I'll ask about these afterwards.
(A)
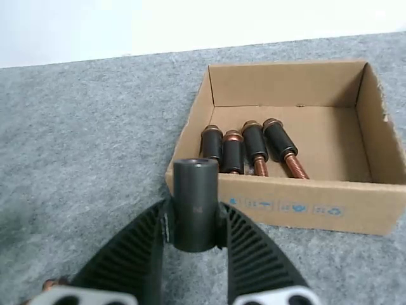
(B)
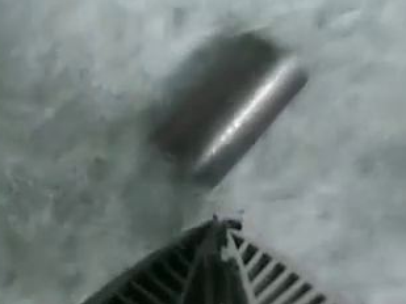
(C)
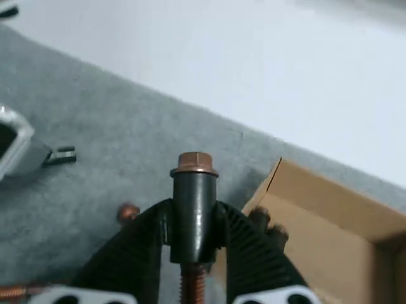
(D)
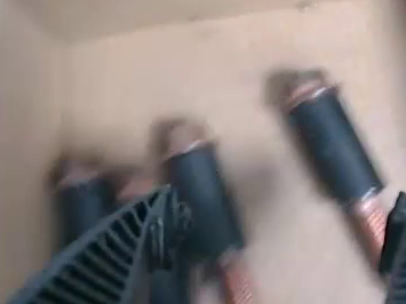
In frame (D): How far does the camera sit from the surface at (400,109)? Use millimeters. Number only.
173
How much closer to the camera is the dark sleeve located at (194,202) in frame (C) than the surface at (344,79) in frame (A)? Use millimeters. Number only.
158
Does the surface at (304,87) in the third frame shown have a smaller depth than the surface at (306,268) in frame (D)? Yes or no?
no
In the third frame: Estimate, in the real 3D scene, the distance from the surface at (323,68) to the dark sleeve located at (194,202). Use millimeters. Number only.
357
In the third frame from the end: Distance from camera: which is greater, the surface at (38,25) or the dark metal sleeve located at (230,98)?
surface at (38,25)
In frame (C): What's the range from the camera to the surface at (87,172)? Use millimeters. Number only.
299
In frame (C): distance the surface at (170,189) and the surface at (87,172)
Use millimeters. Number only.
88
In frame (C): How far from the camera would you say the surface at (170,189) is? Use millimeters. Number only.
308
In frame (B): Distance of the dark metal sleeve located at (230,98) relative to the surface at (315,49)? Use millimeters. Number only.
28
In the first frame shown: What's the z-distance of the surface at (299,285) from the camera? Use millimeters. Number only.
79
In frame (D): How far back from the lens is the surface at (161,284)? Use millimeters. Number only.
161
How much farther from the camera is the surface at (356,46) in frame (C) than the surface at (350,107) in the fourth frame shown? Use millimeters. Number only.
200
